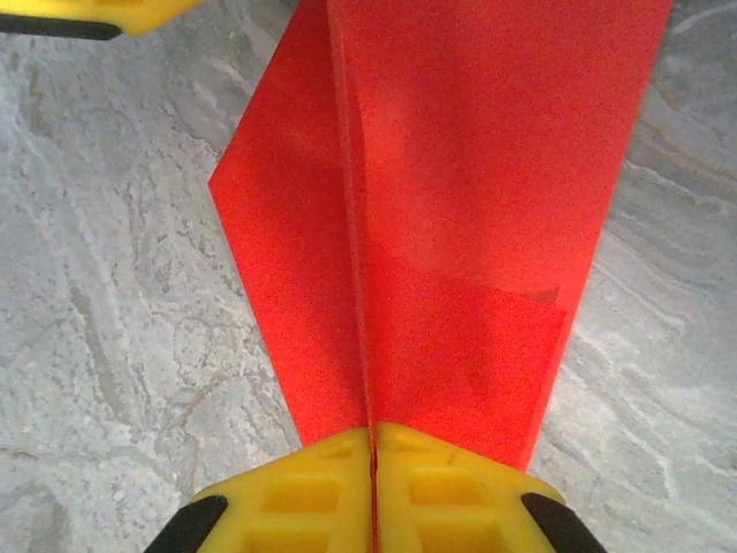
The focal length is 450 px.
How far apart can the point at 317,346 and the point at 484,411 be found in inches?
1.63

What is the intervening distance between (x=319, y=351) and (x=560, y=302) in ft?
0.184

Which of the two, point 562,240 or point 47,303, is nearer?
point 562,240

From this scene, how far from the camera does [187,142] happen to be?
13.7 cm

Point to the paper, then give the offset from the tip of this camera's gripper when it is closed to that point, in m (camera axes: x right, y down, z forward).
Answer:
[471,173], offset (0.023, -0.060, 0.013)

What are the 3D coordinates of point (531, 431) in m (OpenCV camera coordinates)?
(0.034, 0.032, 0.093)

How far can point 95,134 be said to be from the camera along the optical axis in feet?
0.489

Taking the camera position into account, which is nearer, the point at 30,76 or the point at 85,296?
the point at 85,296

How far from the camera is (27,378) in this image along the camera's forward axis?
0.134 meters

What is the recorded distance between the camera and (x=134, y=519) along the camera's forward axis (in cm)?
11.4

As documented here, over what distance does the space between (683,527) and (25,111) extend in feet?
0.741

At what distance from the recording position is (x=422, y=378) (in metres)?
0.100

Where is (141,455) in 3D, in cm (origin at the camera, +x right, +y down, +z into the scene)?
(-6.0, 4.7, 11.7)

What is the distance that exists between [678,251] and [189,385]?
120mm

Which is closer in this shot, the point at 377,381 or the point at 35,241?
the point at 377,381

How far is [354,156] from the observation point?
0.116 m

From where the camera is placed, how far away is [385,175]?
11.2 cm

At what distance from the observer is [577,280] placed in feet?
0.318
